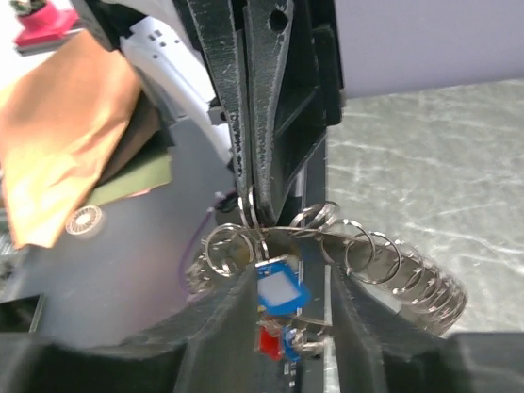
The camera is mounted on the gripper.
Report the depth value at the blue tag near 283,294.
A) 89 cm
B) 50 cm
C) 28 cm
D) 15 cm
D
